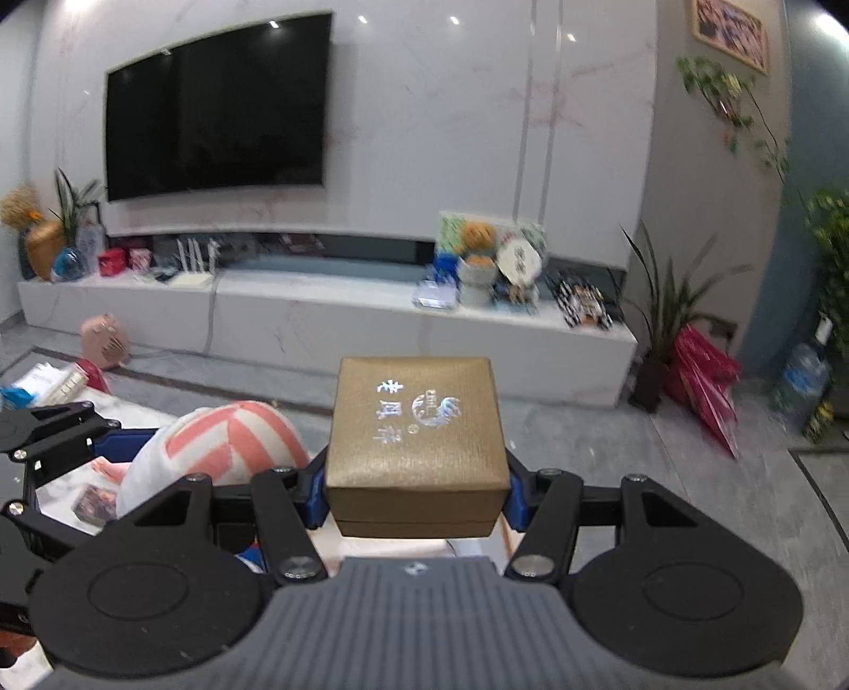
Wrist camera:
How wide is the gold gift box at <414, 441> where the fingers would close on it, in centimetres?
Around 5.0 centimetres

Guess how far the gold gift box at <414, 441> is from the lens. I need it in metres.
Around 0.110 metres

